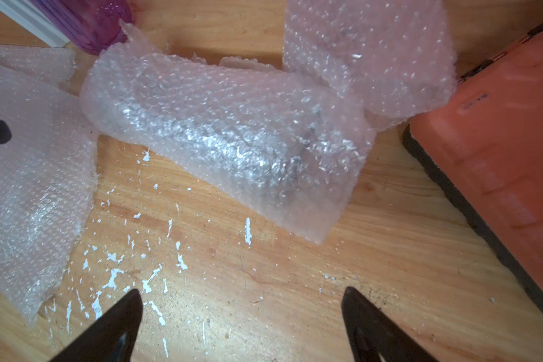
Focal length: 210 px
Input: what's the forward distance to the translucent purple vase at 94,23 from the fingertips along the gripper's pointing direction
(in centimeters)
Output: 32.4 centimeters
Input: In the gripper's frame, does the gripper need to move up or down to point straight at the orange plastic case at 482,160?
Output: up
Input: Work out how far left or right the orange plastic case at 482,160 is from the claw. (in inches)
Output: right: 6.9 inches
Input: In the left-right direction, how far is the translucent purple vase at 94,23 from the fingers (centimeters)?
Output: left: 23.4 centimeters
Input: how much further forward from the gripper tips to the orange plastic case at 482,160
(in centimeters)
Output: 8.2 centimeters
